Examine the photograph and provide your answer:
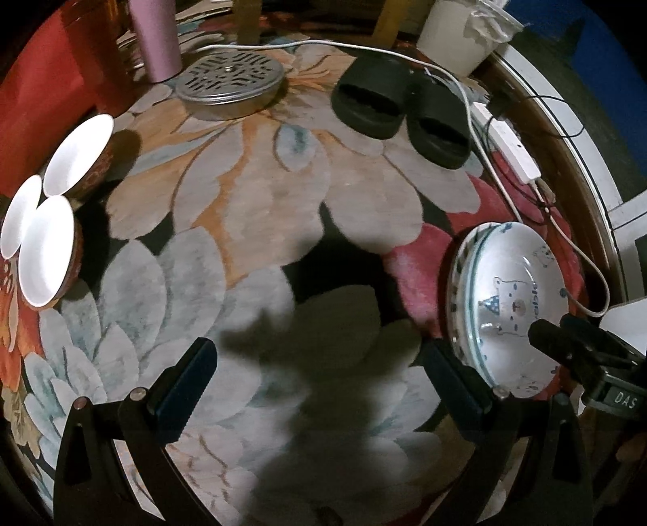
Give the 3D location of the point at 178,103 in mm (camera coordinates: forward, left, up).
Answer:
(234, 191, 221)

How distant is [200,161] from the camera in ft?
0.713

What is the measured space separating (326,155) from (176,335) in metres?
0.226

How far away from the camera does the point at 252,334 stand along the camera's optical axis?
187 mm

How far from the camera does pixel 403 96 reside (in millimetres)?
244

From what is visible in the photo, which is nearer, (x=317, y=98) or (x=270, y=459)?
(x=270, y=459)

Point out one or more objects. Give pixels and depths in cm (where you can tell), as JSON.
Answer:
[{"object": "white tub", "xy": [457, 32]}, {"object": "round perforated metal lid", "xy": [230, 81], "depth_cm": 21.1}, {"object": "pink tumbler", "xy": [155, 39]}]

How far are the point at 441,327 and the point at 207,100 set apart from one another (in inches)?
13.33

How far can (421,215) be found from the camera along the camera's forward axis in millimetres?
248

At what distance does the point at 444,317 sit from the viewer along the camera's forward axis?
0.730 feet

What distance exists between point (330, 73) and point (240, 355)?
0.392m

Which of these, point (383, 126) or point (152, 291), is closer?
point (152, 291)

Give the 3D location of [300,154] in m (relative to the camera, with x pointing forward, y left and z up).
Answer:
(0.240, 0.023, 0.120)

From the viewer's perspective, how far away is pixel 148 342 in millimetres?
167

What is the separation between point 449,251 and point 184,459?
1.087 ft

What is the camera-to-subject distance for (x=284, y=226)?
21.5 centimetres

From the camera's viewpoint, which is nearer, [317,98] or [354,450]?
[354,450]

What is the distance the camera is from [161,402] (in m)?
0.062
